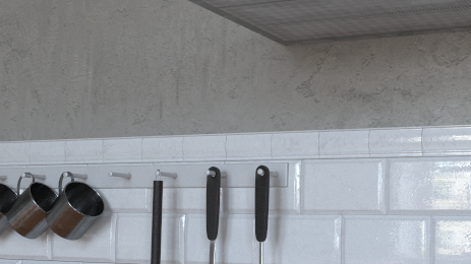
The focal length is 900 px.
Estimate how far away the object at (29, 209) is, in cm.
217.9
